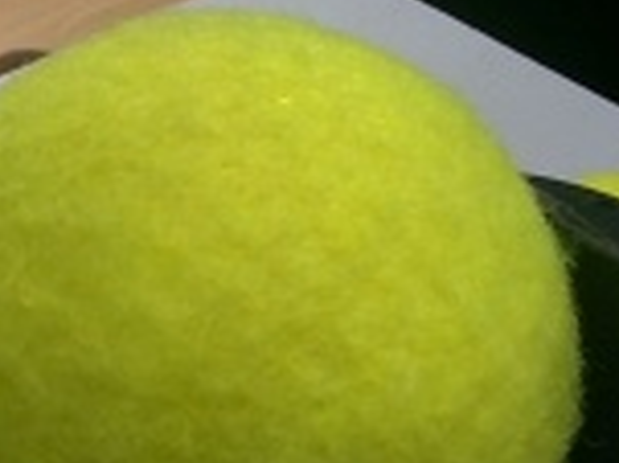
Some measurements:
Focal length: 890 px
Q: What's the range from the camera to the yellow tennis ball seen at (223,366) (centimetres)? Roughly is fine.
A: 5 centimetres
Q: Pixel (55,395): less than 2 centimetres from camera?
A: No
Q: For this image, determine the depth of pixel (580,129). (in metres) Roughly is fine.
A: 0.56 metres
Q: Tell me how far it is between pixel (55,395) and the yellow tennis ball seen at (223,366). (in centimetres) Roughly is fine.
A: 1 centimetre
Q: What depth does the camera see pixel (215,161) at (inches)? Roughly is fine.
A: 2 inches
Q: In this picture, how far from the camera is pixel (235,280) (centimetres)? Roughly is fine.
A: 5 centimetres
